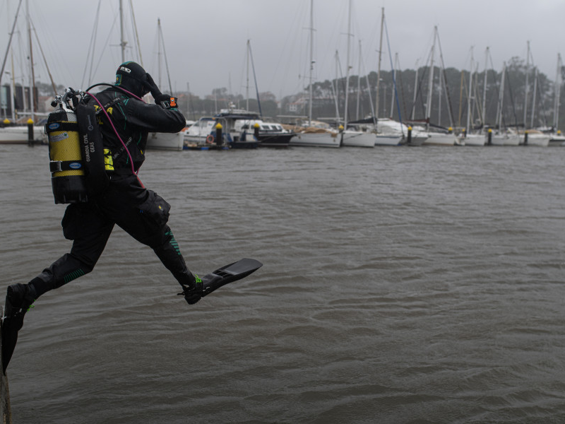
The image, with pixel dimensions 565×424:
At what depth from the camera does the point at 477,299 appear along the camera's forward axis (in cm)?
507

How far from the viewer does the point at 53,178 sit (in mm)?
3045

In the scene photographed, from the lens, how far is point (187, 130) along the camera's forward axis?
38.2m

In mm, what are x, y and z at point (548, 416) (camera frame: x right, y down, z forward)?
(1519, 1168, 3116)

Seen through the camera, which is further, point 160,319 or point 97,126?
point 160,319

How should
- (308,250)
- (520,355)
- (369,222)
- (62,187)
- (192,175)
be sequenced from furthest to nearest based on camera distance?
(192,175), (369,222), (308,250), (520,355), (62,187)

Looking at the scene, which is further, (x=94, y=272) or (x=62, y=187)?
(x=94, y=272)

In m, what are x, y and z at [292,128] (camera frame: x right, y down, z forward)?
(0.81, -6.51, 43.12)

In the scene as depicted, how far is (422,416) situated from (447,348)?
98 centimetres

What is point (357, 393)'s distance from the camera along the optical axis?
3.33 m

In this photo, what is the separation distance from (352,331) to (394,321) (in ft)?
1.43

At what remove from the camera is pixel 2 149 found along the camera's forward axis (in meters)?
29.4

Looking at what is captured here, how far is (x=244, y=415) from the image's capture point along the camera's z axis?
3.11 m

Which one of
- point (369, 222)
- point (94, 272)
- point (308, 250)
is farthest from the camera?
point (369, 222)

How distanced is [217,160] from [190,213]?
1511cm

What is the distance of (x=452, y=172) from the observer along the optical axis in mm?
20311

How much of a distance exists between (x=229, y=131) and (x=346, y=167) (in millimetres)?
16361

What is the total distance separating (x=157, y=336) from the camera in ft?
13.7

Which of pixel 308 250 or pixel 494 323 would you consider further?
pixel 308 250

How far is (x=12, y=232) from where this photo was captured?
7.78 m

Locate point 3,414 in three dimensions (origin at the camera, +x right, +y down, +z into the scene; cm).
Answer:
(-132, 96, 263)

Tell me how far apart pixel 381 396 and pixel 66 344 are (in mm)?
2271

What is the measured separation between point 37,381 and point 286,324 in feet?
6.07
